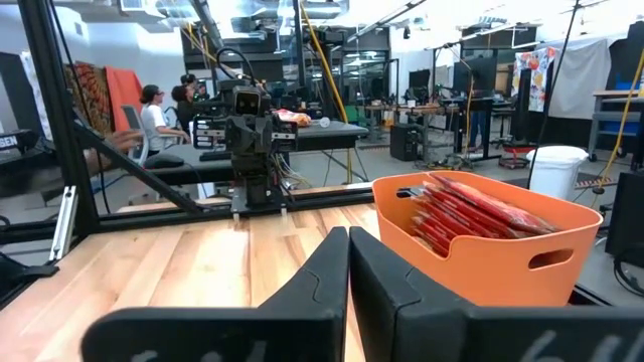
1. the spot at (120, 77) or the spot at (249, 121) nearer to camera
the spot at (249, 121)
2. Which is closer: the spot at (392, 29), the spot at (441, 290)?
the spot at (441, 290)
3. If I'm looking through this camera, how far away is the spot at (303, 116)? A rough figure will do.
around 1.2 metres
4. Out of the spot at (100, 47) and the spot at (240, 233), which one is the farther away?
the spot at (100, 47)
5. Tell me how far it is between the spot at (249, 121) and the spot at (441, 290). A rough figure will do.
around 0.6 metres
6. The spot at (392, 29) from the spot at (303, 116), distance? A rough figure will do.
around 4.5 metres
